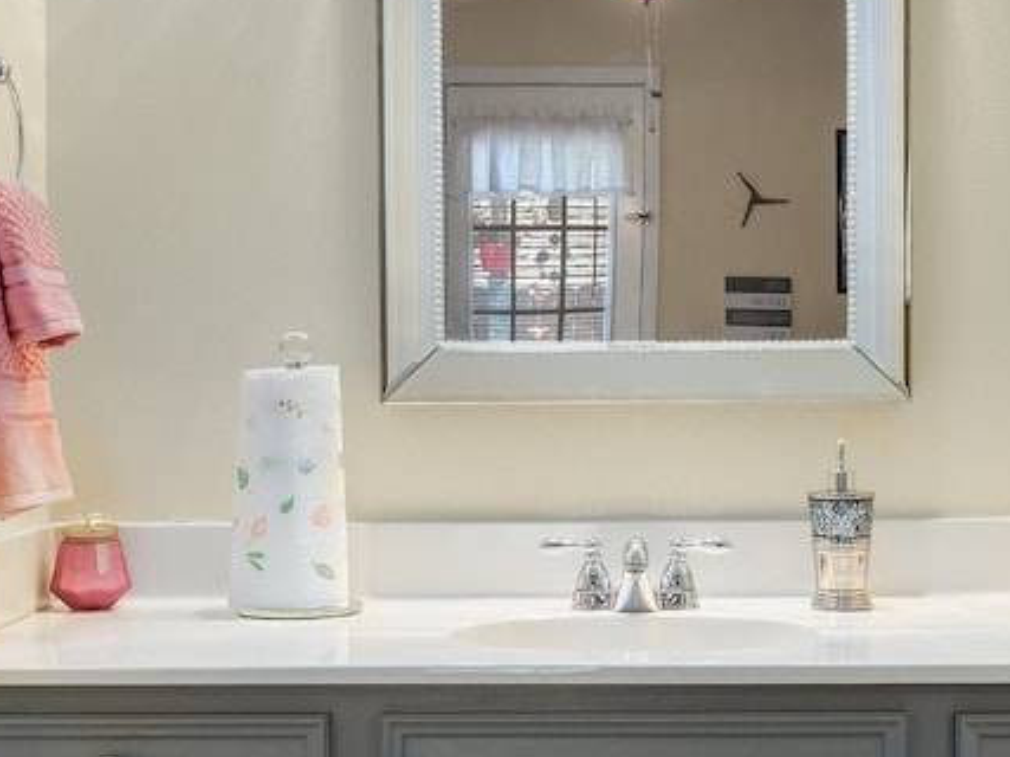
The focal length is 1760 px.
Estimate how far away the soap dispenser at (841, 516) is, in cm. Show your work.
Endpoints: (842, 441), (842, 612)
Real size ≈ 22.8 cm
Size in the image = 612 - 441 = 171 px
Depth = focal length · real size / size in the image = 1760 · 22.8 / 171 = 234.7 cm
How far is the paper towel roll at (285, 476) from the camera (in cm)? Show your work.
Endpoints: (283, 338), (294, 619)
Real size ≈ 36.6 cm
Size in the image = √((294 - 283)² + (619 - 338)²) = 281 px
Depth = focal length · real size / size in the image = 1760 · 36.6 / 281 = 229.2 cm
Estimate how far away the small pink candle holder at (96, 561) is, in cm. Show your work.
Endpoints: (90, 520), (90, 613)
Real size ≈ 12.5 cm
Size in the image = 613 - 520 = 93 px
Depth = focal length · real size / size in the image = 1760 · 12.5 / 93 = 236.6 cm
